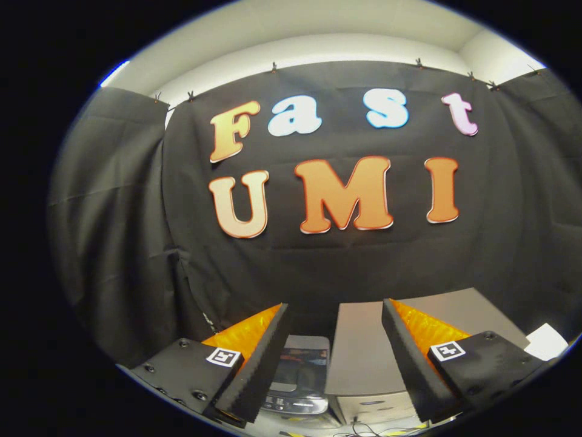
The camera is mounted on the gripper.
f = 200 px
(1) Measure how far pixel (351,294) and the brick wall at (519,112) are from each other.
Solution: I don't see any brick wall in this image.
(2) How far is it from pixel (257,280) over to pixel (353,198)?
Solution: 24.2 in
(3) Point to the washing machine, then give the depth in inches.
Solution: I can't find the washing machine in this picture.
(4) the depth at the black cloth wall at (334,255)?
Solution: 30.6 in
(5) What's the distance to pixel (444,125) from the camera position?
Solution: 22.2 in
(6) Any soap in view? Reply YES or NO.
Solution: NO
